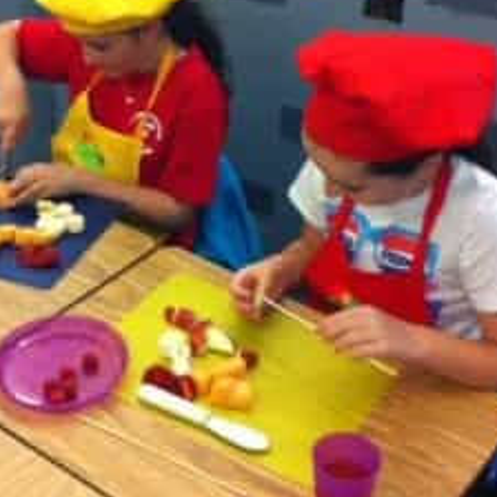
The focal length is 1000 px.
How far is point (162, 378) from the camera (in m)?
1.32
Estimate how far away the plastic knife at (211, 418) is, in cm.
125.9
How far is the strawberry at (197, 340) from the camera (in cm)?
139.5
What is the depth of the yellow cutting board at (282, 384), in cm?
134.2
